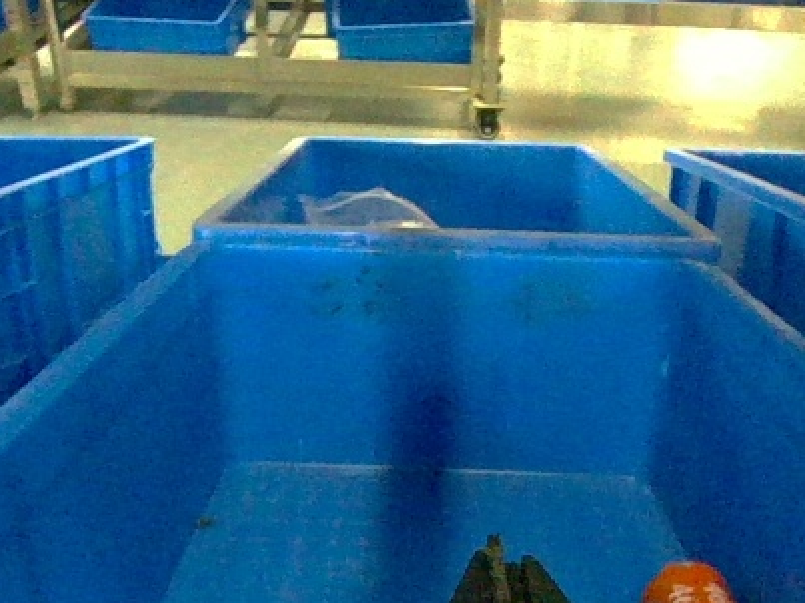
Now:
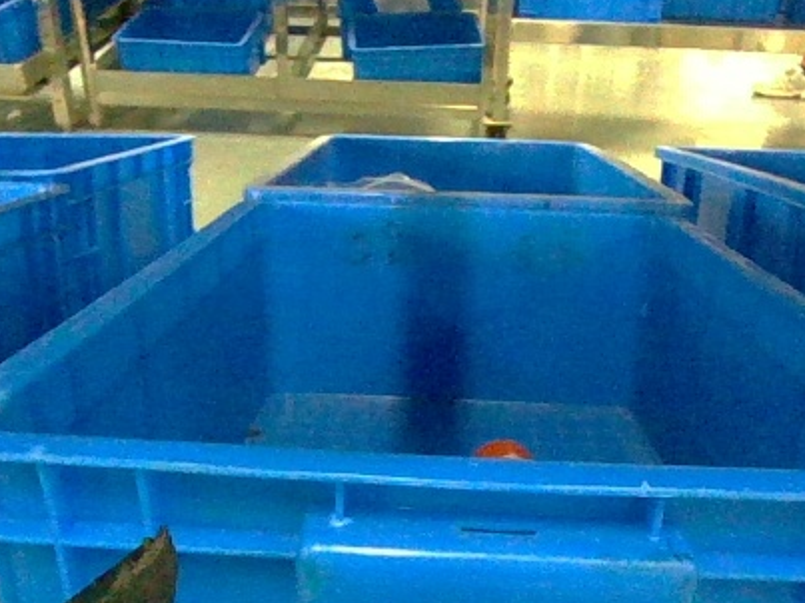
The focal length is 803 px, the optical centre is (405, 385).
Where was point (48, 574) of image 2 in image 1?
out of view
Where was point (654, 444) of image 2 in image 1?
[676, 524]
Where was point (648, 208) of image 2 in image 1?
[670, 249]
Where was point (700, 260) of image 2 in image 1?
[740, 329]
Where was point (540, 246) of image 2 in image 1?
[543, 295]
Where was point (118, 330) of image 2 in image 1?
out of view
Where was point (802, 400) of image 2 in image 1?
out of view
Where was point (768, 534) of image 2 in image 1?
out of view
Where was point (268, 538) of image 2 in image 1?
out of view
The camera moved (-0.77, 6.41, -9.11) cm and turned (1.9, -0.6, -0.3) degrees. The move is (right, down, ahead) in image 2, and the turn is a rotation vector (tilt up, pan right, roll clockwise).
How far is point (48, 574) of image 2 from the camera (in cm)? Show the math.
Same point in image 1: out of view, so can't triangulate
Depth by eye ≈ 22.8 cm
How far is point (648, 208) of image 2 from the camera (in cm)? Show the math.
Same point in image 1: (670, 249)
Lens distortion: small
Corrected for the turn = (670, 249) rotated by (-1.9, 0.6, 0.3) degrees = (679, 277)
Disparity in y = 277 - 208 = 69 px
Pixels from centre = 277 - 385 = -108 px
Depth = (focal length * move down - pixels from centre * move ahead) / disparity = (803 * 6.41 - (-108) * (-9.11)) / 69 = (5147.23 - 983.88) / 69 = 4163.35 / 69 = 60.3 cm
